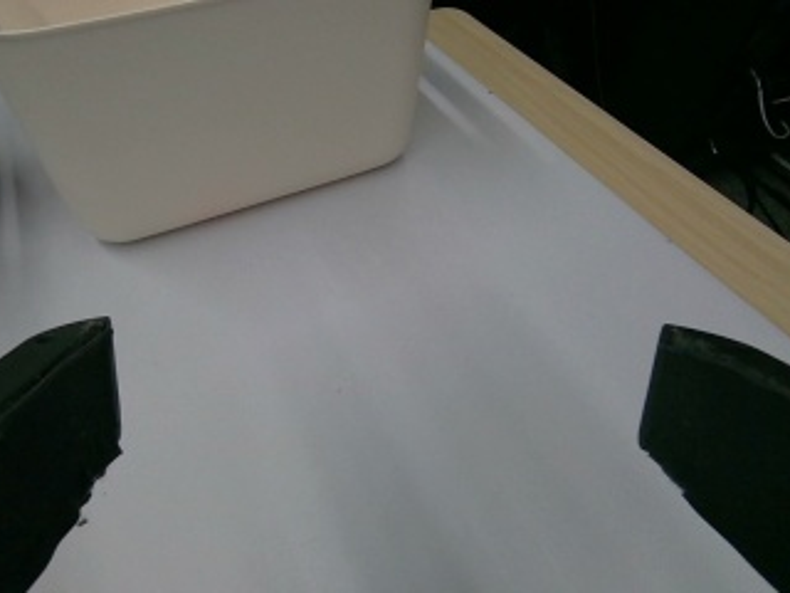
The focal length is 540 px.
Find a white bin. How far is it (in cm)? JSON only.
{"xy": [201, 105], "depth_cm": 29.4}
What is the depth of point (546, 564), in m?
0.230
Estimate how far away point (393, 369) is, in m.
0.294
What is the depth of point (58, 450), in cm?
7.0
